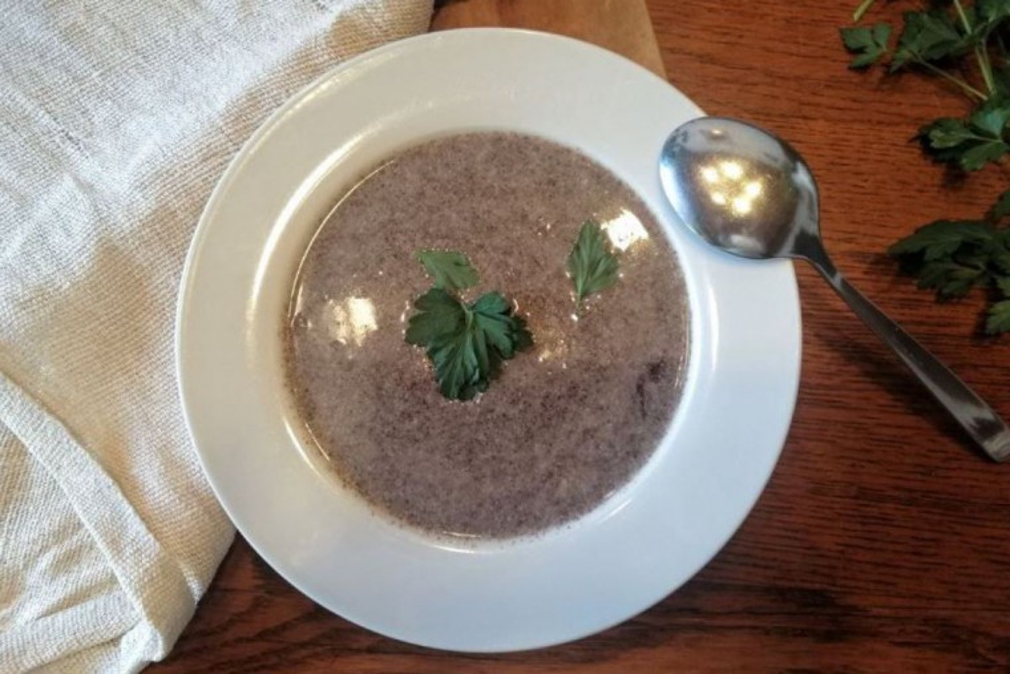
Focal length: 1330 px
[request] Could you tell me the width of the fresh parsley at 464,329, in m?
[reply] 0.04
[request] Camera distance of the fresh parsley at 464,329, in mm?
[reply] 467
